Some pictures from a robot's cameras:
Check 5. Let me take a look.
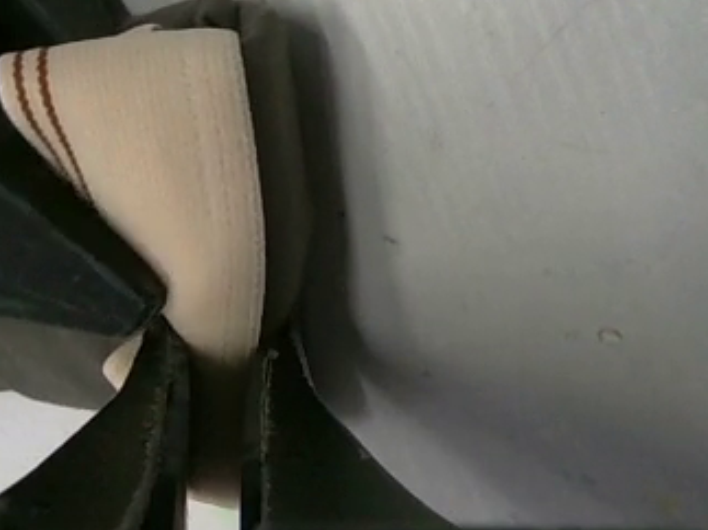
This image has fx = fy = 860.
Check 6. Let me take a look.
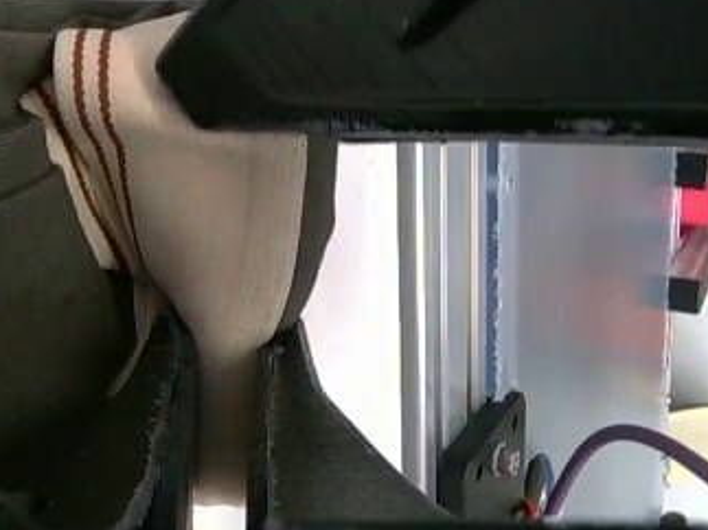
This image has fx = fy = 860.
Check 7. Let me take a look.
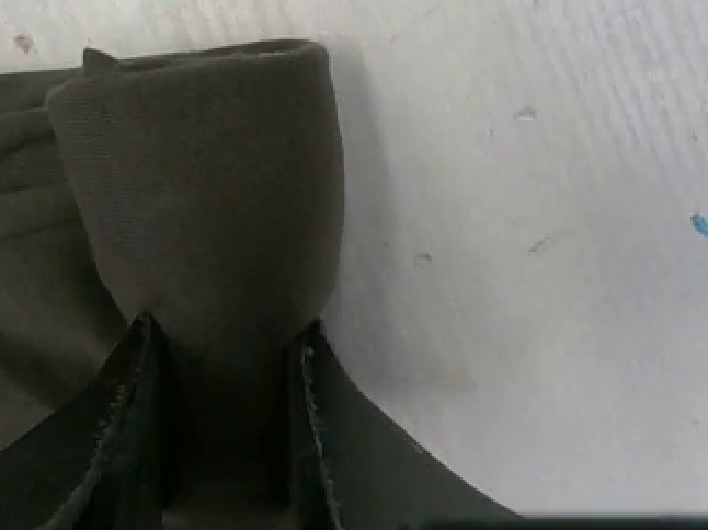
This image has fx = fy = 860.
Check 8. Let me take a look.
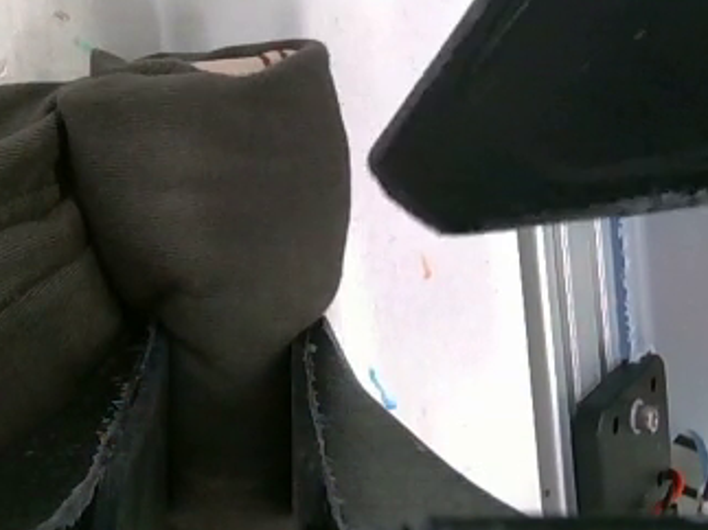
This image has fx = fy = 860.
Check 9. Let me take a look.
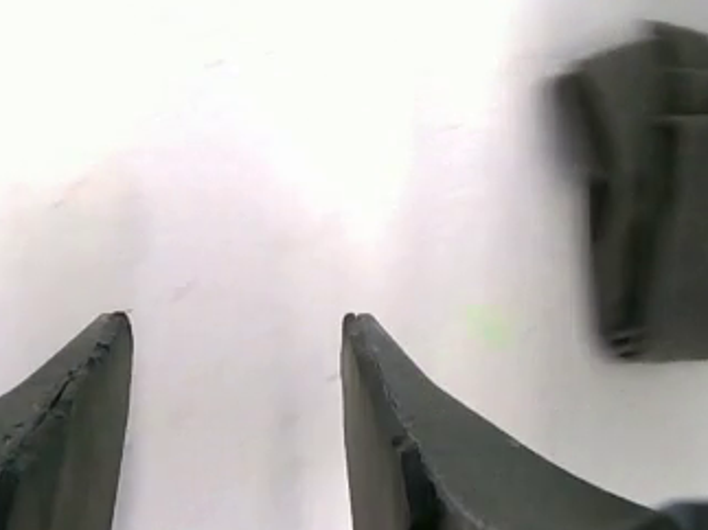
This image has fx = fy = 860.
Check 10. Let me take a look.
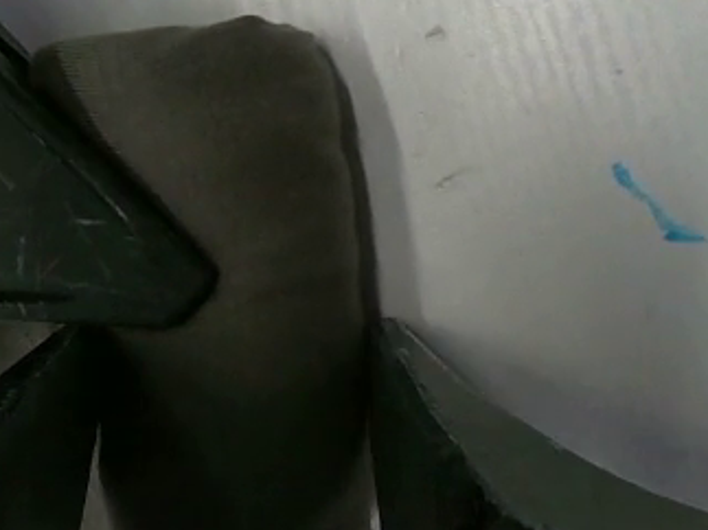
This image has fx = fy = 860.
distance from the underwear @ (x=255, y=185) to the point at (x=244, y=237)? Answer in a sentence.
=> Between the underwear @ (x=255, y=185) and the point at (x=244, y=237), the distance is 0.008 m.
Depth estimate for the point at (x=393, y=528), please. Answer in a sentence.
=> The point at (x=393, y=528) appears at a camera distance of 0.118 m.
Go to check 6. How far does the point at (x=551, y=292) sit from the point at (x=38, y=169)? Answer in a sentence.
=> The point at (x=38, y=169) and the point at (x=551, y=292) are 0.319 m apart.
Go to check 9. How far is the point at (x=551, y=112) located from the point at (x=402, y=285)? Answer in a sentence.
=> The segment joining the point at (x=551, y=112) and the point at (x=402, y=285) has a length of 0.073 m.
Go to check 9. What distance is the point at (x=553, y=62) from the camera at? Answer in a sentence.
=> The point at (x=553, y=62) has a depth from the camera of 0.270 m.
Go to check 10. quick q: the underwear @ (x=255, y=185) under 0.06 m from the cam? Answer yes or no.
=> no
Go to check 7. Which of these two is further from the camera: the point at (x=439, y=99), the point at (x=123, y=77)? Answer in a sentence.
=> Measured from the camera, the farther of the point at (x=439, y=99) and the point at (x=123, y=77) is the point at (x=439, y=99).
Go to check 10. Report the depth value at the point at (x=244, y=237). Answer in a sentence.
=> The distance from the camera to the point at (x=244, y=237) is 0.134 m.
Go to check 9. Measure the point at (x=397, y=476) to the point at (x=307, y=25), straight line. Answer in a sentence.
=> The 3D distance between the point at (x=397, y=476) and the point at (x=307, y=25) comes to 0.185 m.
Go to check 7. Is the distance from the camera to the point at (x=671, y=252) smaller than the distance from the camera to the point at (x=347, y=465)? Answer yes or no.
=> no
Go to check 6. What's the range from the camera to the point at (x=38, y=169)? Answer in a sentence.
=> The distance between the lens and the point at (x=38, y=169) is 0.121 m.
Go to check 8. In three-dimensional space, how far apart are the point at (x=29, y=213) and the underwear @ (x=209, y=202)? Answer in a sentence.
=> distance from the point at (x=29, y=213) to the underwear @ (x=209, y=202) is roughly 0.026 m
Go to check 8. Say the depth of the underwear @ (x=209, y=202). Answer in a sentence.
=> The distance from the camera to the underwear @ (x=209, y=202) is 0.120 m.
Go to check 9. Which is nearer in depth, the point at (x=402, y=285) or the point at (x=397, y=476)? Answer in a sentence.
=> Looking at the point at (x=402, y=285) and the point at (x=397, y=476), what sits nearer the lens is the point at (x=397, y=476).
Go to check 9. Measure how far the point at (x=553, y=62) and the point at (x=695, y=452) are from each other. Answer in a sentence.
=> The point at (x=553, y=62) and the point at (x=695, y=452) are 0.134 m apart.
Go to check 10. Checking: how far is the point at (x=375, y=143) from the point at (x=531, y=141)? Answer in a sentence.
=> As the crow flies, the point at (x=375, y=143) to the point at (x=531, y=141) is 0.027 m.
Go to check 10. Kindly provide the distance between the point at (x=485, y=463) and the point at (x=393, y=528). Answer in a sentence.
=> The 3D distance between the point at (x=485, y=463) and the point at (x=393, y=528) comes to 0.035 m.
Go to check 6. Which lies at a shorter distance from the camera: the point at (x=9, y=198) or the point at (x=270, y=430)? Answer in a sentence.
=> Between the point at (x=9, y=198) and the point at (x=270, y=430), the lens is nearest to the point at (x=270, y=430).
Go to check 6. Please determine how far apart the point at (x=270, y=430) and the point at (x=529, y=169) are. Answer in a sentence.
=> The distance separating the point at (x=270, y=430) and the point at (x=529, y=169) is roughly 0.275 m.
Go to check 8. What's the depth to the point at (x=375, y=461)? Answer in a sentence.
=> The point at (x=375, y=461) sits 0.088 m from the camera.
